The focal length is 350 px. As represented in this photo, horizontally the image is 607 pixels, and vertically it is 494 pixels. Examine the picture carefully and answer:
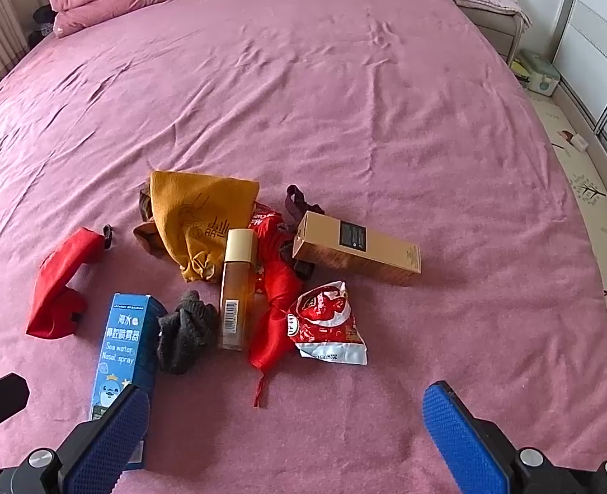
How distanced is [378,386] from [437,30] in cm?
90.1

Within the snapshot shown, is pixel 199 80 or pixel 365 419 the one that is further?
pixel 199 80

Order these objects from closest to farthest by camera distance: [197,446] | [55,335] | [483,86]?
[197,446] → [55,335] → [483,86]

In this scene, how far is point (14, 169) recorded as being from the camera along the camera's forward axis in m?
0.545

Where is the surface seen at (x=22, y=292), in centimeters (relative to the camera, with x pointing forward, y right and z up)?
(37.4, -40.7, -5.2)

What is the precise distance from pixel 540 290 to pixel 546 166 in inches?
10.31

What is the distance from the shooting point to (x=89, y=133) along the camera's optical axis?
56.2cm

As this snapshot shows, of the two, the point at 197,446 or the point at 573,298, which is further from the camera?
the point at 573,298

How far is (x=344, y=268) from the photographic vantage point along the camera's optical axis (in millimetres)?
344

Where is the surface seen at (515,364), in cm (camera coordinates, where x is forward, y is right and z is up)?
(30.0, 22.9, -11.7)

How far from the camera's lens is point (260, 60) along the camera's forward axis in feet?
2.106

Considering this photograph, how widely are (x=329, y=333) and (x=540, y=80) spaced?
2.093 meters

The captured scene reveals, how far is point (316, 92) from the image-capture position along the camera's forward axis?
55.8 cm

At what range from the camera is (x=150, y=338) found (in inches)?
11.96

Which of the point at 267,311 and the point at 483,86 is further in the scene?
the point at 483,86

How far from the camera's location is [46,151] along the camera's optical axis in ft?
1.829

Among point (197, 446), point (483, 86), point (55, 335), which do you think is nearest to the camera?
point (197, 446)

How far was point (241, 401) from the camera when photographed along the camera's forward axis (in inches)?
11.73

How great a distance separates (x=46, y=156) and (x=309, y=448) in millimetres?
708

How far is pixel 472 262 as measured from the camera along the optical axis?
37.0 centimetres

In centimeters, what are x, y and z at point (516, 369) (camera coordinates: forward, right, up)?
(29.7, 22.8, -12.2)

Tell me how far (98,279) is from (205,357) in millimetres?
185

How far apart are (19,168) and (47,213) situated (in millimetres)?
244
